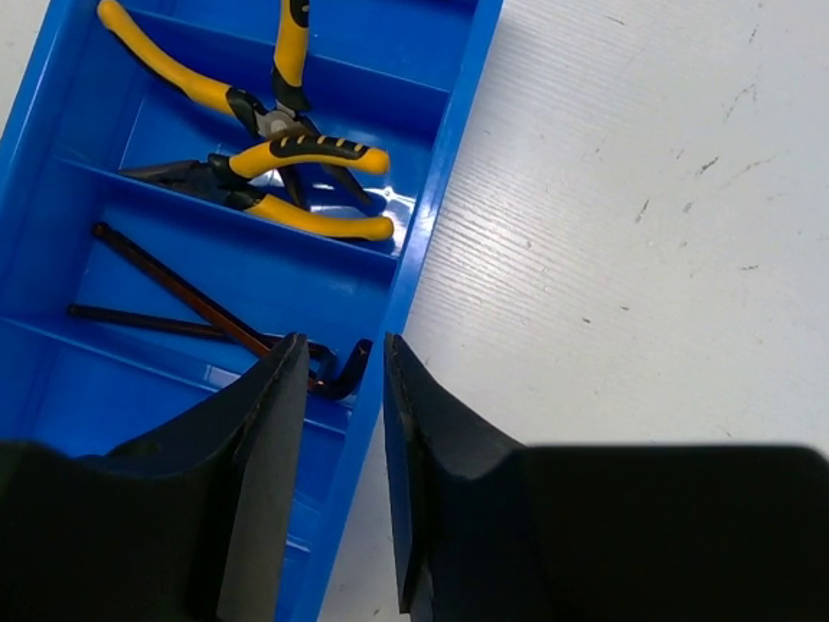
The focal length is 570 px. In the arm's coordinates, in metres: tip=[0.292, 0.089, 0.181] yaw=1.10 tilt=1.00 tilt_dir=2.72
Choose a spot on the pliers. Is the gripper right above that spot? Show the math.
Pliers: at (276, 123)
Going straight down, the gripper lands at: (375, 347)
Error right in the picture ≈ -0.049 m
Error up in the picture ≈ 0.110 m
Picture right, in the arm's axes = (cos(yaw), sin(yaw)) = (cos(1.10), sin(1.10)) = (0.454, 0.891)
Picture up, in the arm's axes = (-sin(yaw), cos(yaw)) = (-0.891, 0.454)
Move = error right * picture right + error up * picture up = -0.049 * (0.454, 0.891) + 0.110 * (-0.891, 0.454) = (-0.120, 0.006) m
New position = tip + move = (0.292, 0.089) + (-0.120, 0.006) = (0.172, 0.095) m
Length of the move = sqrt((-0.120)^2 + 0.006^2) = 0.120 m
Lined up (within 0.02 m)? 0.120 >= 0.02, so no
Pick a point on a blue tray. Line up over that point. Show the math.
Blue tray: at (13, 368)
Going straight down, the gripper lands at: (375, 347)
Error right in the picture ≈ -0.188 m
Error up in the picture ≈ -0.012 m
Picture right, in the arm's axes = (cos(yaw), sin(yaw)) = (cos(1.10), sin(1.10)) = (0.454, 0.891)
Picture up, in the arm's axes = (-sin(yaw), cos(yaw)) = (-0.891, 0.454)
Move = error right * picture right + error up * picture up = -0.188 * (0.454, 0.891) + (-0.012) * (-0.891, 0.454) = (-0.075, -0.173) m
New position = tip + move = (0.292, 0.089) + (-0.075, -0.173) = (0.217, -0.084) m
Length of the move = sqrt((-0.075)^2 + (-0.173)^2) = 0.189 m
Lined up before moving (within 0.02 m)? 0.189 >= 0.02, so no
